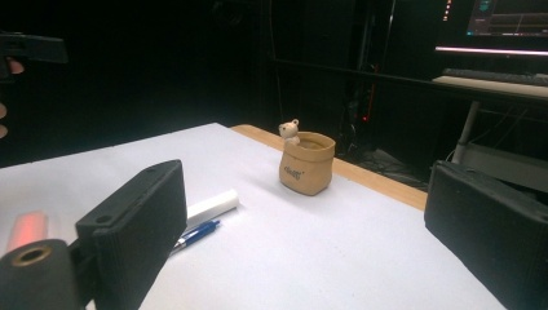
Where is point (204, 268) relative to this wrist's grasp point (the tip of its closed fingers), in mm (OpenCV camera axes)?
(-82, 112, 180)

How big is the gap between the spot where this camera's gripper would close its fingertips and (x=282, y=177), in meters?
0.336

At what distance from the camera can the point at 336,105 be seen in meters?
1.642

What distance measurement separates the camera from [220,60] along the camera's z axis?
4.377 feet

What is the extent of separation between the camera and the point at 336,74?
124.4 cm

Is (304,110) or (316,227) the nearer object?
(316,227)

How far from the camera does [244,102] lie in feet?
4.984

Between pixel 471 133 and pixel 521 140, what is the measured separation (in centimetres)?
34.7

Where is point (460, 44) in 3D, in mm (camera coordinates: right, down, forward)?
(919, -545, 1375)

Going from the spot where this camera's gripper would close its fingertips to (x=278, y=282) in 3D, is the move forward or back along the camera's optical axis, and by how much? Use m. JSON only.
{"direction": "forward", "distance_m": 0.167}

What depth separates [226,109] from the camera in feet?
4.742

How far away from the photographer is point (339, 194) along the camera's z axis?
0.438m

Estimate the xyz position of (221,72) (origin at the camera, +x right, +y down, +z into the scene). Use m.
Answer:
(-0.257, -0.398, 1.363)

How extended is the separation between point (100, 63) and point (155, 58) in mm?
205

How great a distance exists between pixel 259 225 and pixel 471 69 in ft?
5.301

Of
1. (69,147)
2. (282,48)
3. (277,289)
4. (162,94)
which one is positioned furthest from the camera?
(282,48)

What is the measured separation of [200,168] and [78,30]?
0.746m

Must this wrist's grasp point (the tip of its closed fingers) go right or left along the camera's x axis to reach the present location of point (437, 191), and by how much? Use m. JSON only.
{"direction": "right", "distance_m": 0.043}

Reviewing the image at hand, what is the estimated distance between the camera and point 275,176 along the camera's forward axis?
486mm

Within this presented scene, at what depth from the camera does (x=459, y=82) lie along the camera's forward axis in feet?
3.757

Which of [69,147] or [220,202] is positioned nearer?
[220,202]

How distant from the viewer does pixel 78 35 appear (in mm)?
881

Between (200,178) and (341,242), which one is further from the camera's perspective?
(200,178)

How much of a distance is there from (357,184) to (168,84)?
3.197 ft

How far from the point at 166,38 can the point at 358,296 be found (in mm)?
1149

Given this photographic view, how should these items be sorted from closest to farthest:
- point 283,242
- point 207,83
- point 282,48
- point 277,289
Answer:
point 277,289, point 283,242, point 207,83, point 282,48

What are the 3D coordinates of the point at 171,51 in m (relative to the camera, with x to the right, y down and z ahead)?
(-0.420, -0.423, 1.137)
